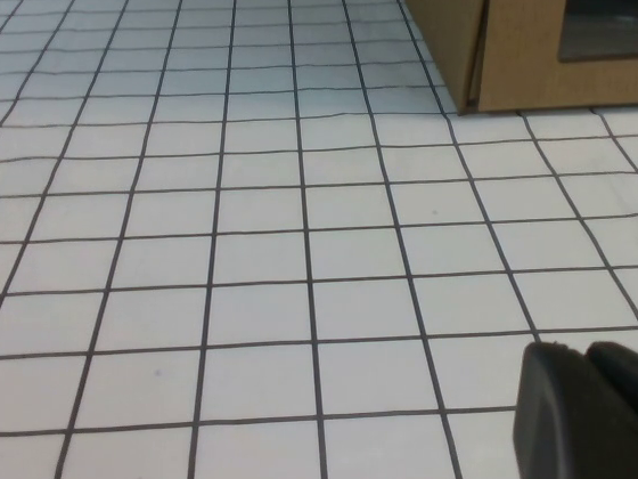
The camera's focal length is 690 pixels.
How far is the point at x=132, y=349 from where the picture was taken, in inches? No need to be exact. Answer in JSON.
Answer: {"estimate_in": 12}
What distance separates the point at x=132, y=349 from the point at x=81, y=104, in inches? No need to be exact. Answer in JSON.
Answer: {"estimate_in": 9}
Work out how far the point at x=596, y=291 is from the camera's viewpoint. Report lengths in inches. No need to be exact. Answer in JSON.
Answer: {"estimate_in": 13}
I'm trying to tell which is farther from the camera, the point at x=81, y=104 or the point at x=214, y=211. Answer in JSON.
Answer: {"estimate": "point at x=81, y=104"}
